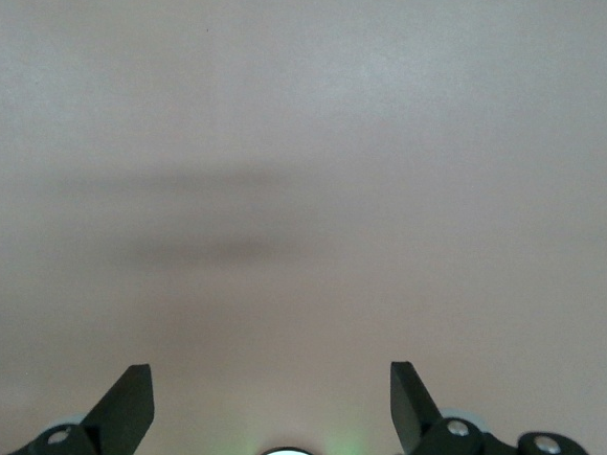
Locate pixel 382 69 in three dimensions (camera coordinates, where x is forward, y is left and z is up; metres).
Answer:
(0.538, -0.106, 0.212)

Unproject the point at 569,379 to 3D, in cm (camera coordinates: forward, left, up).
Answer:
(66.4, -43.5, -24.8)

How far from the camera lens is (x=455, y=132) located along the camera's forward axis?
56.0cm

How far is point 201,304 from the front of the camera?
2.085ft

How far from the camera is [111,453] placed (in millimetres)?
118

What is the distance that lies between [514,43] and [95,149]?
591mm

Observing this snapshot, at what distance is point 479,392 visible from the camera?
0.673 m

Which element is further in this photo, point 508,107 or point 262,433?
point 262,433

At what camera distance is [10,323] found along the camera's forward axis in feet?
2.119

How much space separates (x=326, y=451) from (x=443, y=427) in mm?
694

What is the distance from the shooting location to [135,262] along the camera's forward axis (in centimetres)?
61.7

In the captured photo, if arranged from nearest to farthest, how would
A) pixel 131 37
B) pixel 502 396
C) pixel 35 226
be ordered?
pixel 131 37 → pixel 35 226 → pixel 502 396

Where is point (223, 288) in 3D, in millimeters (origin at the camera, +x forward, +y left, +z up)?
(628, 124, -94)

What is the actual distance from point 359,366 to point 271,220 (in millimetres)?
282

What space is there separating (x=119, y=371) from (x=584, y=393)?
0.768 metres

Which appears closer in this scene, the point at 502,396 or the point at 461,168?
the point at 461,168

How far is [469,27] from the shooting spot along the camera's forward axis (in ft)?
1.719

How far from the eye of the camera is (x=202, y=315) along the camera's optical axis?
25.21 inches

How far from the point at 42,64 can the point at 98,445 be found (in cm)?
59.4

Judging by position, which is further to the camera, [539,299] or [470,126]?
[539,299]

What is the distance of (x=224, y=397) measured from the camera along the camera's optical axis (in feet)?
2.241

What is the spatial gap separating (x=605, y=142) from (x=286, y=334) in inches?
21.22

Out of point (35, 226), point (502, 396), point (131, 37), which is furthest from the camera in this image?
point (502, 396)
